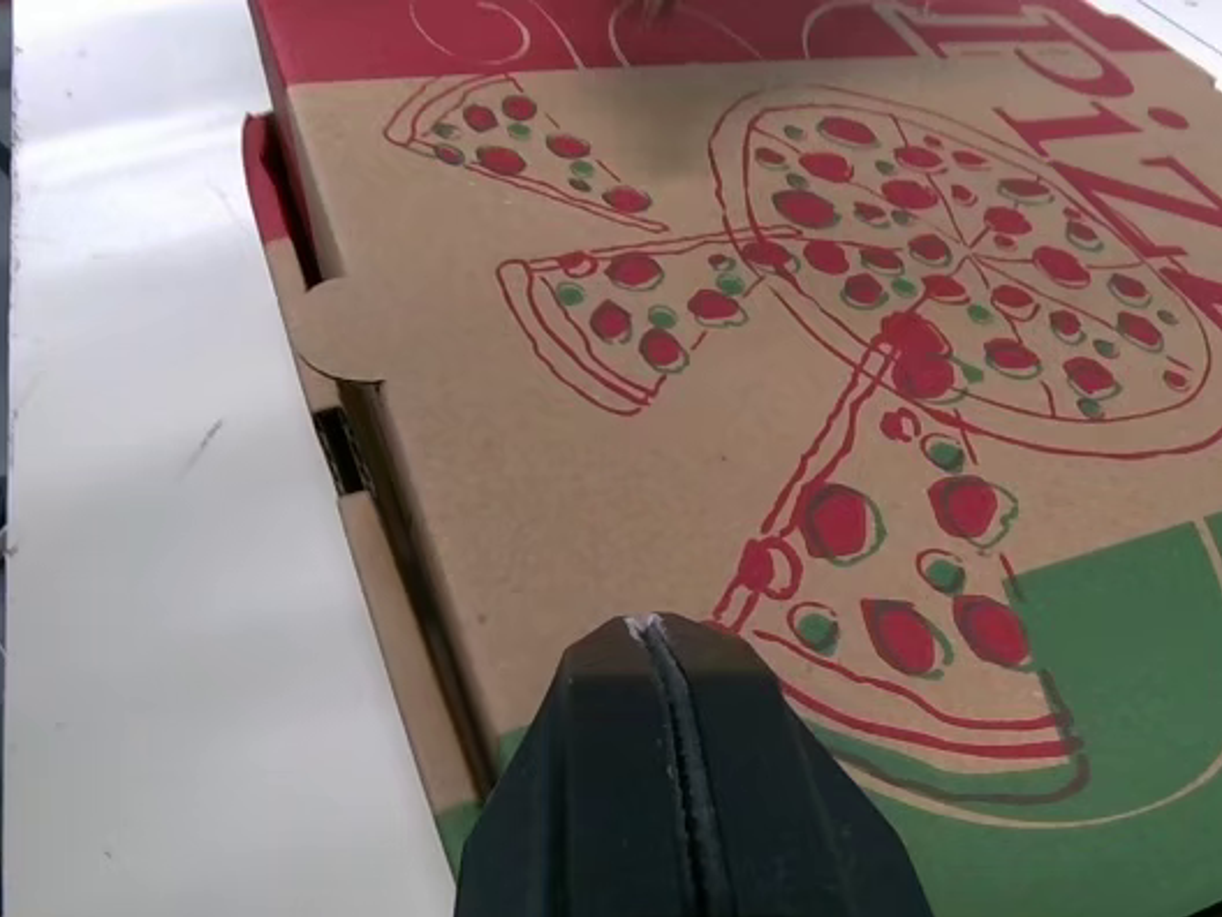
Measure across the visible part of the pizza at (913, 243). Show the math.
Real size ~ 10.0 cm
Edges: (728, 117), (1204, 441)
Apparent size = sqrt((1204 - 728)**2 + (441 - 117)**2) = 576 px
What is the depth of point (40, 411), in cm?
21.5
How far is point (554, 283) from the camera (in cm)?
14.3
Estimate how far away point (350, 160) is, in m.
0.15
